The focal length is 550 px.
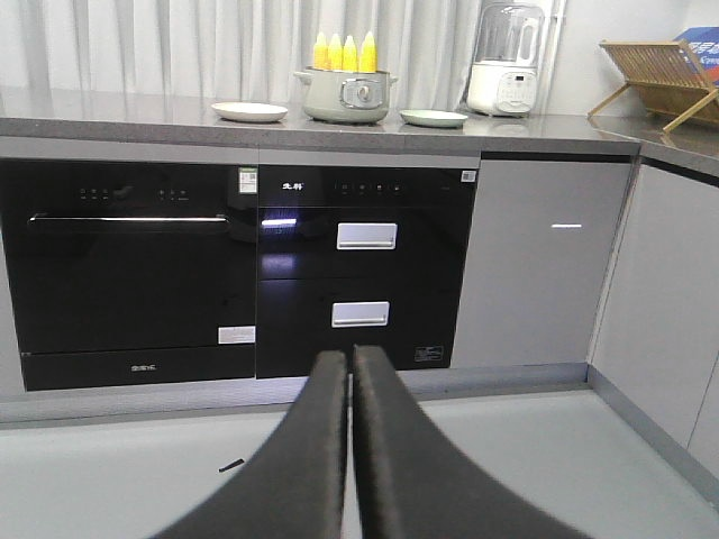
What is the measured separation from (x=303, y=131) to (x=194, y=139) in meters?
0.258

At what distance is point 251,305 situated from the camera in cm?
149.8

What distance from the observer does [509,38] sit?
194.6 cm

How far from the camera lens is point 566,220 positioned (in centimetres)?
159.5

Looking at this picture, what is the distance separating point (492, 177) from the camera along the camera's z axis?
1503 mm

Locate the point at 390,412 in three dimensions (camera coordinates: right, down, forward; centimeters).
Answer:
(0.7, 2.6, 8.8)

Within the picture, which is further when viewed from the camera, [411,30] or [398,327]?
[411,30]

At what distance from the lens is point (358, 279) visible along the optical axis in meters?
1.539

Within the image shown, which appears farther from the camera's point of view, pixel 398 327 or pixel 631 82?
pixel 631 82

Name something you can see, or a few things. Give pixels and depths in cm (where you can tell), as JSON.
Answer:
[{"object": "white blender", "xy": [508, 62], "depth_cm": 188.3}, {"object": "grey-green pot", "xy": [346, 94], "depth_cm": 142.7}, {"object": "wooden dish rack", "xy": [662, 73], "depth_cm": 185.8}, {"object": "white plate", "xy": [249, 110]}, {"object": "pale green plate", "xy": [435, 118], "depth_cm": 151.8}]

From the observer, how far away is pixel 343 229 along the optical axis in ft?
4.840

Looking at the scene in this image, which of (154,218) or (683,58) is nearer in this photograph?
(154,218)

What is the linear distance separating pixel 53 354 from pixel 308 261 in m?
0.689

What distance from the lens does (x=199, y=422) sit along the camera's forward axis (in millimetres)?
1561

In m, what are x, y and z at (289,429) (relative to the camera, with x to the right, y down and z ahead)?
(-0.008, 0.028, 0.085)

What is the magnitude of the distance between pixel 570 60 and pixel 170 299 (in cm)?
165.8

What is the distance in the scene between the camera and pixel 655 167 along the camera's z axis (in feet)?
4.915

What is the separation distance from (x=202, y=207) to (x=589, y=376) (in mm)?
1343
